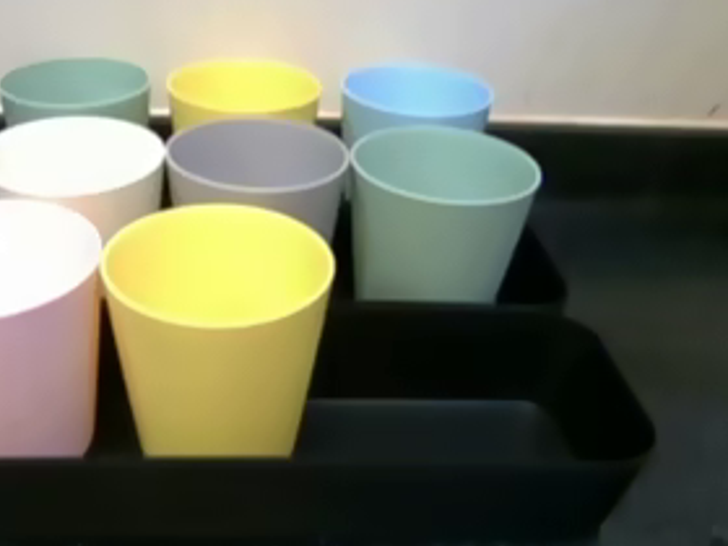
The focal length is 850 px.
Operator: Would you mind estimating how wide the yellow cup at (217, 269) is? No need to be exact.
Robot: 63mm.
Operator: In this picture, how far from the camera is the black tray at (477, 427)? No need to be exact.
Robot: 338mm.
